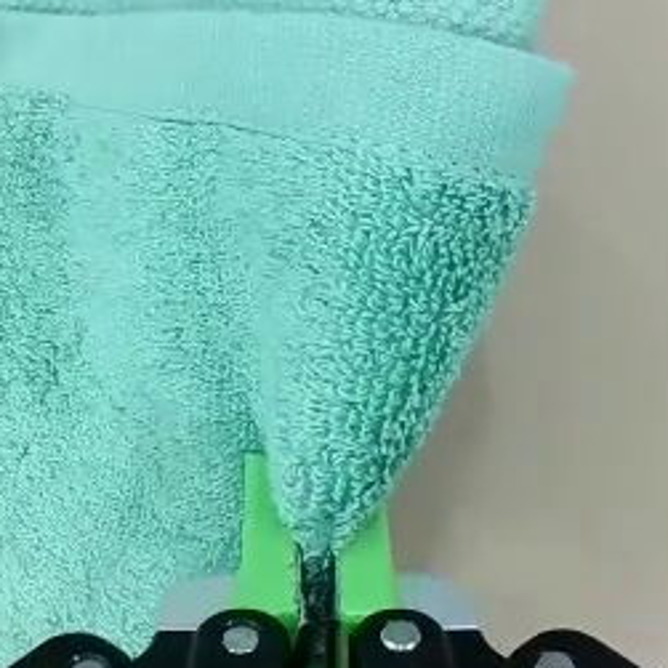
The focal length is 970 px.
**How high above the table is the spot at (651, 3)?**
Approximately 0.0 cm.

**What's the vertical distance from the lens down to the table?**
Approximately 21.3 cm.

